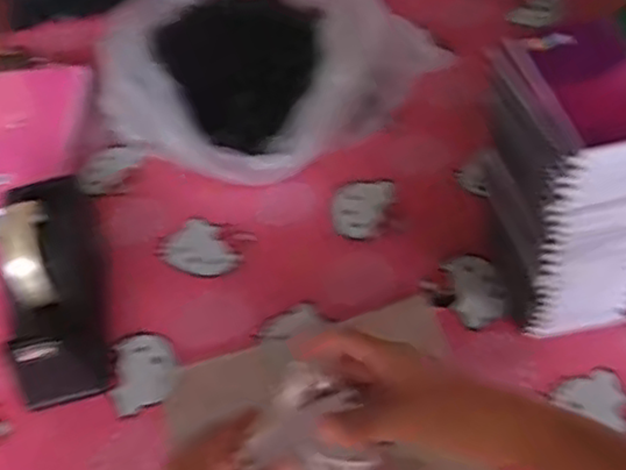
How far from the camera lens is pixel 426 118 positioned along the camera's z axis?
2.792 ft

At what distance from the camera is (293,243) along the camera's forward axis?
2.492 ft

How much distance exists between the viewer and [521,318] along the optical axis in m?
0.693

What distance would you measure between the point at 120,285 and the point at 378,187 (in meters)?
0.289

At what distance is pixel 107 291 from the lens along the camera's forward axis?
74.9 cm

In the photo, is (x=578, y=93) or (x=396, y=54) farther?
(x=396, y=54)

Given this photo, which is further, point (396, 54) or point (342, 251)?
point (396, 54)

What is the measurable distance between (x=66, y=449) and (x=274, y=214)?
0.977 ft

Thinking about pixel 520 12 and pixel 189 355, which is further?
pixel 520 12

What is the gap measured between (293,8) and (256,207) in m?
0.270

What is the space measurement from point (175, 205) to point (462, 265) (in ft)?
1.045

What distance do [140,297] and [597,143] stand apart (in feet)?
1.528

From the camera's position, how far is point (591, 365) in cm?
64.9

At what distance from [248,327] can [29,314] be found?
19.5 centimetres

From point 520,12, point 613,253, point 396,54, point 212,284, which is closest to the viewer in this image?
point 613,253

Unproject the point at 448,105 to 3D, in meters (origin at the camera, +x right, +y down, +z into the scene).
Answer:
(0.155, -0.149, 0.847)

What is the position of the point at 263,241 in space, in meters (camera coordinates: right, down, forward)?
(-0.051, 0.006, 0.771)

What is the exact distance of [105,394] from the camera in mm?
693

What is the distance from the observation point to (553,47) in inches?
21.84

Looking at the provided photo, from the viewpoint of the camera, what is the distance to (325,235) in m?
0.762

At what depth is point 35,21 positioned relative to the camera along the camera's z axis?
42.95 inches

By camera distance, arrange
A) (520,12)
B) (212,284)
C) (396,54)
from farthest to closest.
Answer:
(520,12) > (396,54) > (212,284)

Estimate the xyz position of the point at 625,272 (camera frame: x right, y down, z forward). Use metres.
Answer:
(0.264, 0.032, 0.634)
